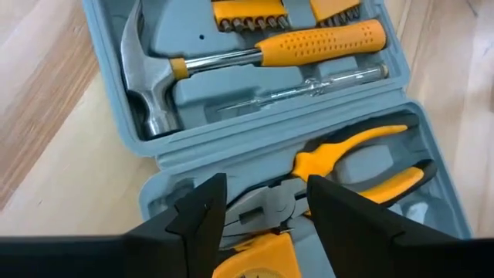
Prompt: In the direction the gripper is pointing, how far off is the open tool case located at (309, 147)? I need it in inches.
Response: Approximately 1.9 inches

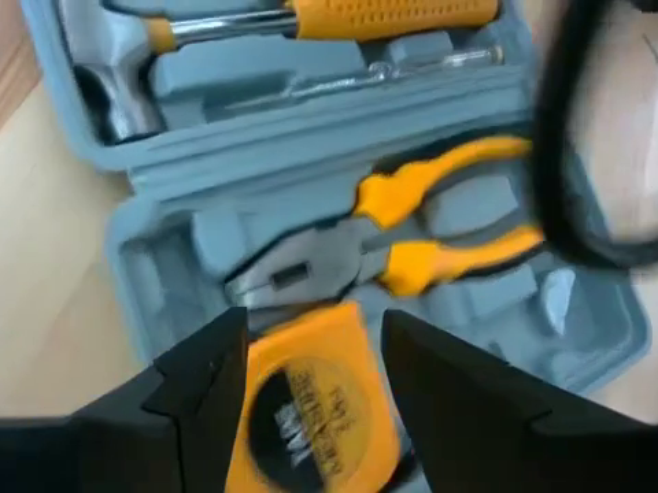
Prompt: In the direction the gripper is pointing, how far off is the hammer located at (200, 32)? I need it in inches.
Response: Approximately 2.5 inches

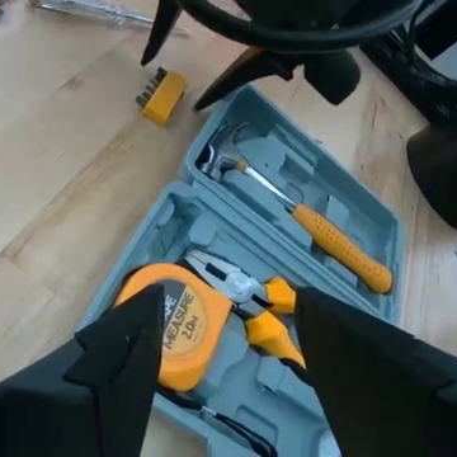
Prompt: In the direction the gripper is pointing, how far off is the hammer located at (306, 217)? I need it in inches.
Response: Approximately 7.8 inches

